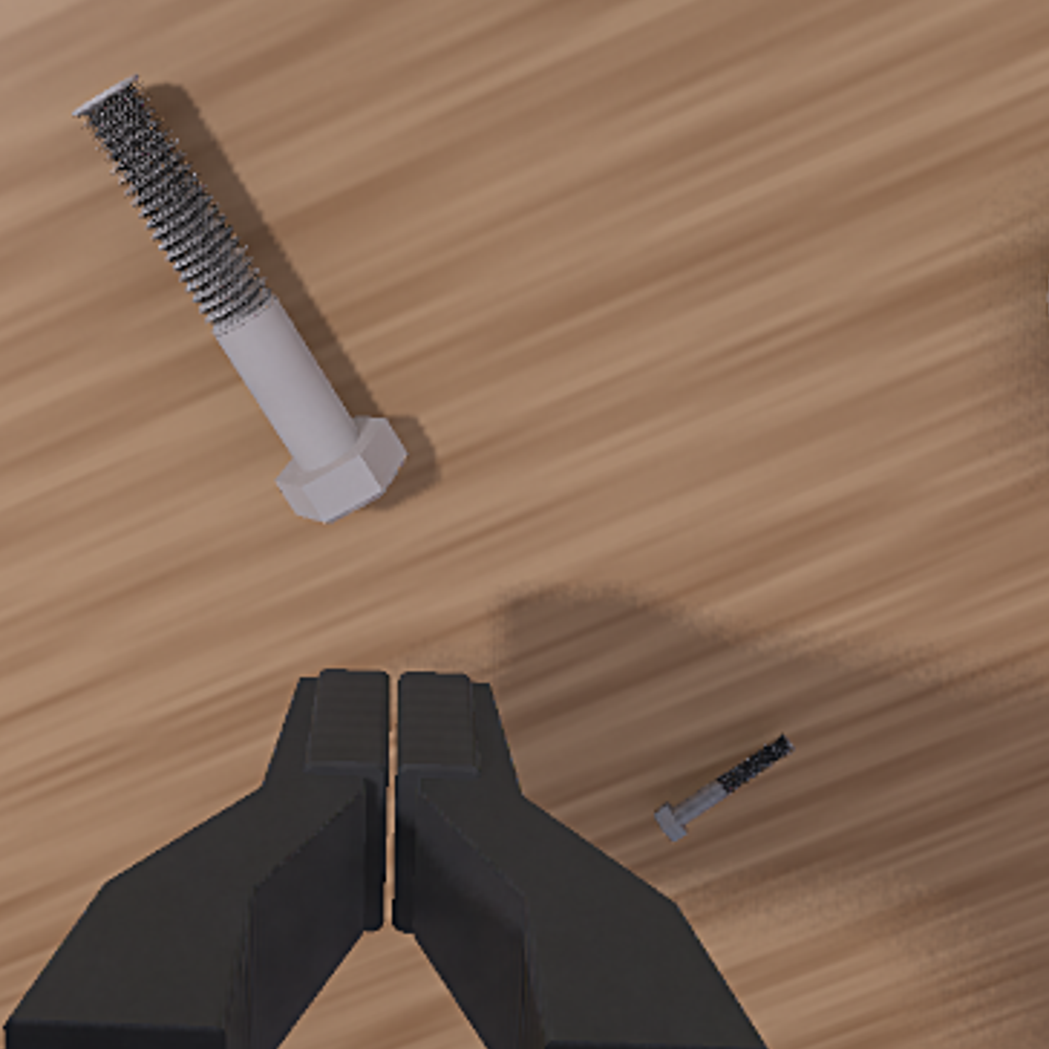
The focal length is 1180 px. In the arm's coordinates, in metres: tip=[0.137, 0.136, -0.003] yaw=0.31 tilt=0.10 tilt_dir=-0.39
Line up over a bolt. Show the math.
Bolt: pixel (246, 318)
Spot straight below the gripper: (372, 550)
Offset right in the image ≈ -0.021 m
Offset up in the image ≈ 0.047 m
Image right, in the arm's axes = (cos(yaw), sin(yaw)) = (cos(0.31), sin(0.31)) = (0.952, 0.305)
Image up, in the arm's axes = (-sin(yaw), cos(yaw)) = (-0.305, 0.952)
Move = offset right × image right + offset up × image up = -0.021 × (0.952, 0.305) + 0.047 × (-0.305, 0.952) = (-0.034, 0.038) m
Goal = tip + move = (0.137, 0.136) + (-0.034, 0.038) = (0.103, 0.174) m
Distance to move = √((-0.034)² + 0.038²) = 0.051 m
Lined up to begin with (within 0.02 m)? 0.051 ≥ 0.02, so no
